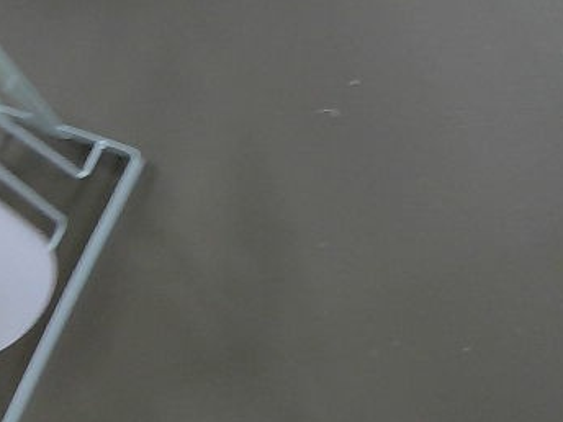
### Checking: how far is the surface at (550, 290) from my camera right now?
From the lens, the surface at (550, 290) is about 17.7 in away.

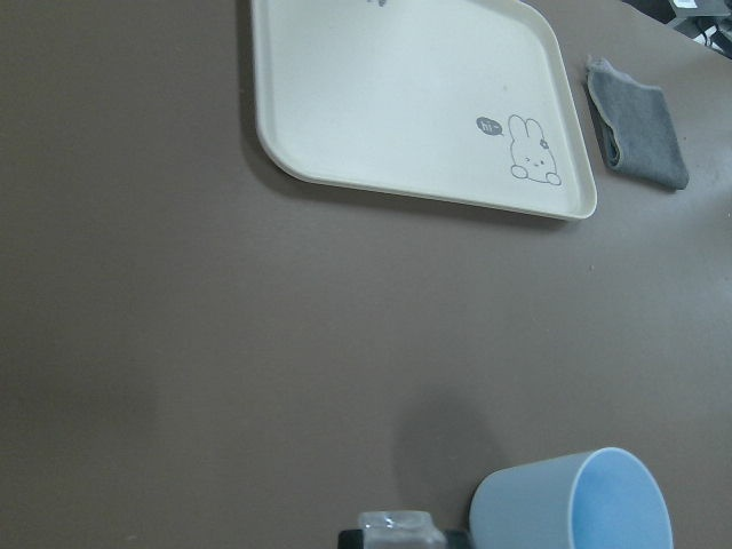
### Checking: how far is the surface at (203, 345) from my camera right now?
From the lens, the surface at (203, 345) is about 10.1 in away.

